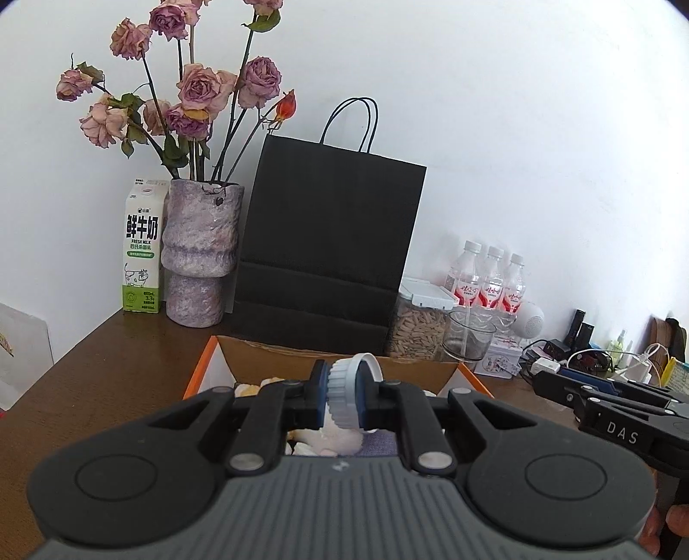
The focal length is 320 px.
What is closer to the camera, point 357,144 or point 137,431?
point 137,431

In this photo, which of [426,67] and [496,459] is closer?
[496,459]

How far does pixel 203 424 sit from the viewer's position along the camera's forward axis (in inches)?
2.77

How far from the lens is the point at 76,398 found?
26.3cm

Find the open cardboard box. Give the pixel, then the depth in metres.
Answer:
[267,360], 0.376 metres

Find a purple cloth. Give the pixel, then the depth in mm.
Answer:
[379, 444], 299 mm

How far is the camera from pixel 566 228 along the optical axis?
0.633 m

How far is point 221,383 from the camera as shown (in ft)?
1.087

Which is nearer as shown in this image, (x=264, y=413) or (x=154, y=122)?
(x=264, y=413)

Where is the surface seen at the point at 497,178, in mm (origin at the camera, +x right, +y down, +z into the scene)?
(325, -231, 587)

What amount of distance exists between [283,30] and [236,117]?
24.9 cm

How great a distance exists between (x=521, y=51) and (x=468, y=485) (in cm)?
83.0

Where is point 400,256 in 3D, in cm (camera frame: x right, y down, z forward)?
(9.1, -4.9, 49.3)

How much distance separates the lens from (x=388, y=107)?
0.531 meters

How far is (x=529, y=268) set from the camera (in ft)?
2.143

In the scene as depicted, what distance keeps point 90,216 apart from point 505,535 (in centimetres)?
78.1

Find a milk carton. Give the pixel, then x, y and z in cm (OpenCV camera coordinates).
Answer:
(142, 250), at (-34.1, -6.5, 47.2)

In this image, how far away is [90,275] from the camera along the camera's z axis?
0.564m

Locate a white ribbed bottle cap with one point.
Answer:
[350, 394]

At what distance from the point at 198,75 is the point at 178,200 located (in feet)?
0.658

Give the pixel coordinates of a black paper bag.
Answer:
(327, 254)

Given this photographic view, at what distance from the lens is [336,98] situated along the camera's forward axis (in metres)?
0.519
